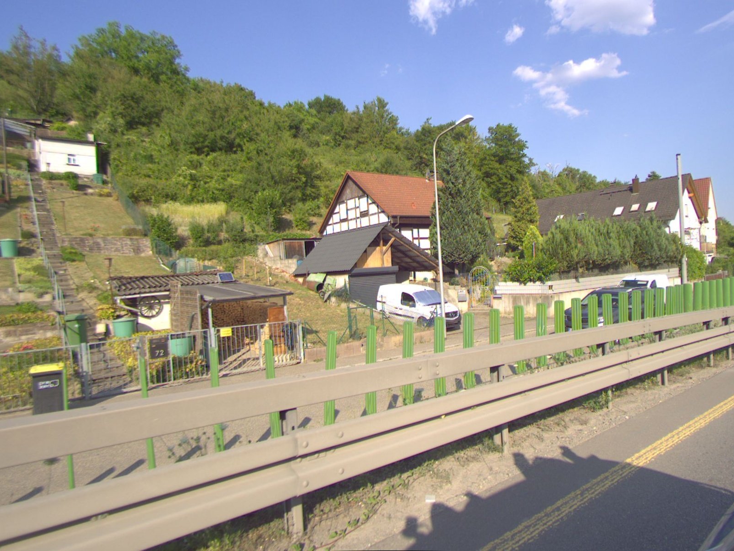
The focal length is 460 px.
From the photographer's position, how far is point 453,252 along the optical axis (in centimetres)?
2444

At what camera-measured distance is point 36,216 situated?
30.8 m

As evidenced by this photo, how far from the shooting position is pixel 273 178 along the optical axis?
1834 inches

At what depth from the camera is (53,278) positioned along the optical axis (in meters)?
21.6

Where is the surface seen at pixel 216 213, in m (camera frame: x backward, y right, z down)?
(-39.57, -12.82, -5.10)

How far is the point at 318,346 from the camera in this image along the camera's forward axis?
1397 cm

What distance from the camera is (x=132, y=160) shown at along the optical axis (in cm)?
4389

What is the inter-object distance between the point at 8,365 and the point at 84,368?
159cm

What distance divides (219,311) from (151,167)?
109ft

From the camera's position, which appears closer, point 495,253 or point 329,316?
point 329,316

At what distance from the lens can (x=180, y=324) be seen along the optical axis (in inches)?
568

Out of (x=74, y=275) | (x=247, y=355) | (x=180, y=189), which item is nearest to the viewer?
(x=247, y=355)

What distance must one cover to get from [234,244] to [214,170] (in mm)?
16026

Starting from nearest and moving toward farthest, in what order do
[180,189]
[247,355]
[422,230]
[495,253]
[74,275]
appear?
[247,355] → [74,275] → [422,230] → [495,253] → [180,189]

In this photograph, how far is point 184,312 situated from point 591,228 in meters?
20.1

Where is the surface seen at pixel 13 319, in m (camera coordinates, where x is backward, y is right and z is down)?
(-14.38, -10.69, 1.29)

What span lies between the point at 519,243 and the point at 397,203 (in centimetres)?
1344

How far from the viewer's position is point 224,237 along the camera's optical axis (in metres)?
33.5

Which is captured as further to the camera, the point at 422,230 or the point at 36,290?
the point at 422,230

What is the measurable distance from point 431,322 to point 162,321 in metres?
9.57

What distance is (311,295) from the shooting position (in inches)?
906

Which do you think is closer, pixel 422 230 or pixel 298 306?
pixel 298 306

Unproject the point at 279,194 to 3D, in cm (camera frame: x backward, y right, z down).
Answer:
(-4612, -876, -780)
